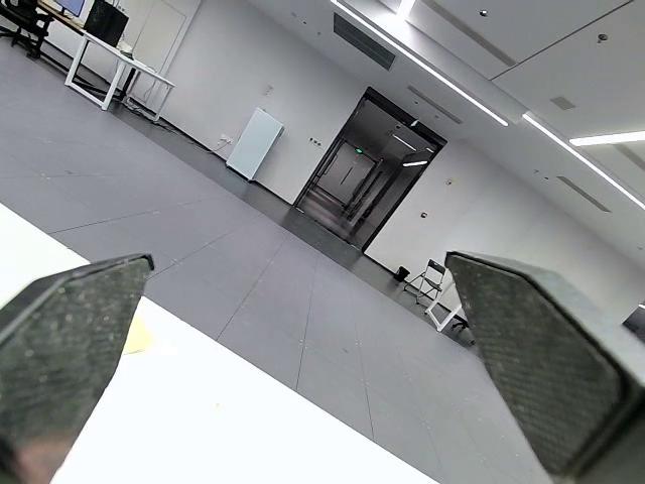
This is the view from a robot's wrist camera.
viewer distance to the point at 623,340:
4.8 cm.
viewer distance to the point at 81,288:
6.6 cm.
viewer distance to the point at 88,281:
6.8 cm.
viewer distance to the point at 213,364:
39.5 cm.
